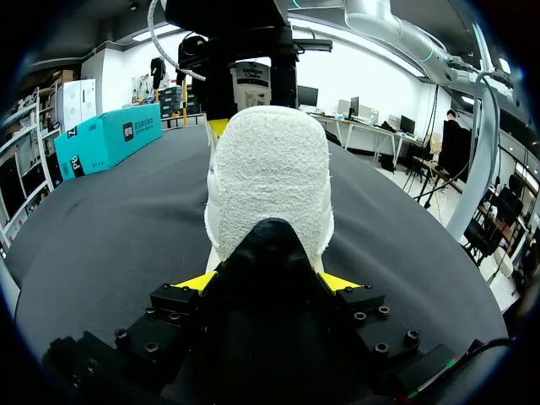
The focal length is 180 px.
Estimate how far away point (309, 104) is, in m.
2.728
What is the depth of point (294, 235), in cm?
7.9
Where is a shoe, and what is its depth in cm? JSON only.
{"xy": [267, 176], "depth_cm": 7.5}
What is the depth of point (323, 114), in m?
2.707
